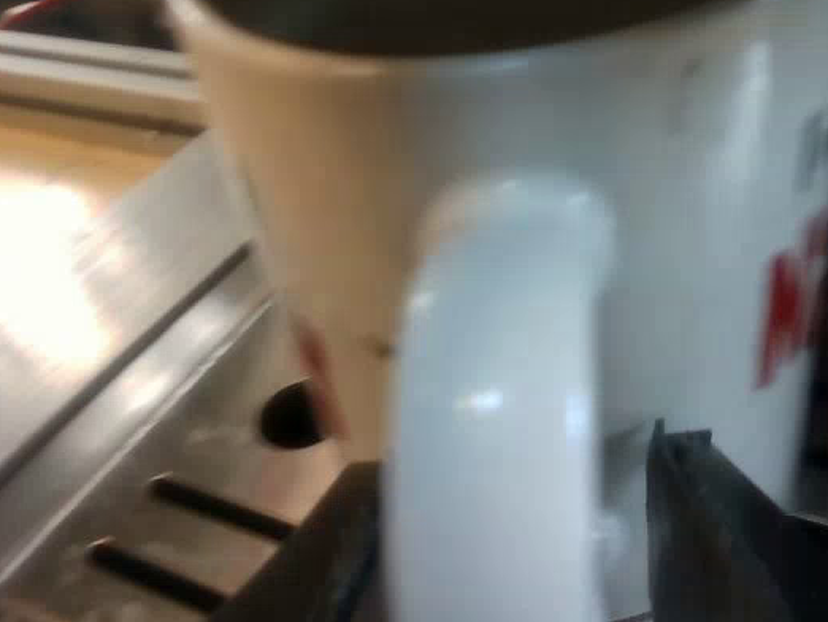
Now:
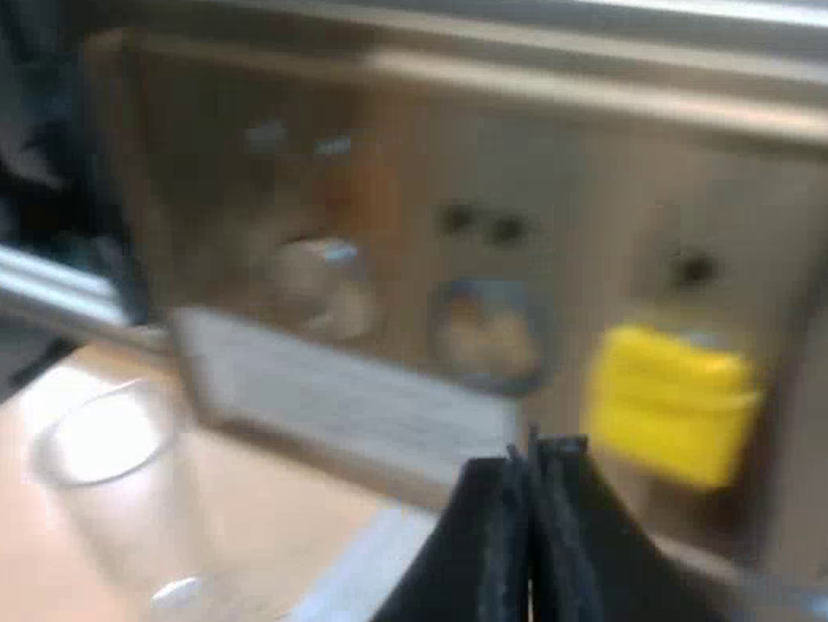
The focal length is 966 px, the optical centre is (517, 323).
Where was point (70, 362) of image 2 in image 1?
out of view
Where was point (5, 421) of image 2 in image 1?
out of view
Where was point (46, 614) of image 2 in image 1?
out of view
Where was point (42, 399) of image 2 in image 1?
out of view
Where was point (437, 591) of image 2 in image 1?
on the gripper
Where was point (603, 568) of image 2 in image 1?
out of view
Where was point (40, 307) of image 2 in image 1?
out of view
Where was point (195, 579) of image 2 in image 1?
out of view
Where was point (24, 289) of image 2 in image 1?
out of view
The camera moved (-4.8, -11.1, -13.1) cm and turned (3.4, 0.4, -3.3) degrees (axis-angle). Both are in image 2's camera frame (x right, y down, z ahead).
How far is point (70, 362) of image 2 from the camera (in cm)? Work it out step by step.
Match in image 1: out of view, so can't triangulate
Depth by eye ≈ 59.8 cm
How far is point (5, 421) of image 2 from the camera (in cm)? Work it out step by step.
Match in image 1: out of view, so can't triangulate
Depth by eye ≈ 55.9 cm
